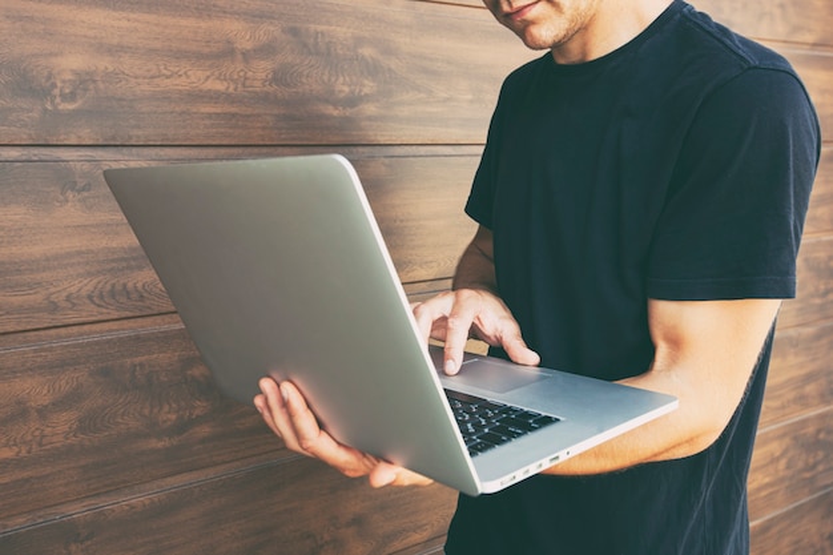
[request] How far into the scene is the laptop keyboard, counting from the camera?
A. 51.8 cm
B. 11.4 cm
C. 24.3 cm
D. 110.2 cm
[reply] D
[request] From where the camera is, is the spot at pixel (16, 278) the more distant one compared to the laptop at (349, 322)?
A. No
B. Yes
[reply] B
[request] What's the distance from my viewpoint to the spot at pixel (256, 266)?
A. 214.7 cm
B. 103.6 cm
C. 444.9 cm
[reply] B
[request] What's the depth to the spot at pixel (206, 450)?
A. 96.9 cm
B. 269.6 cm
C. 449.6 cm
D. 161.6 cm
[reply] D
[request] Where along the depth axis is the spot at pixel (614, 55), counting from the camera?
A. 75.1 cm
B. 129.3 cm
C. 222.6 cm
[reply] B
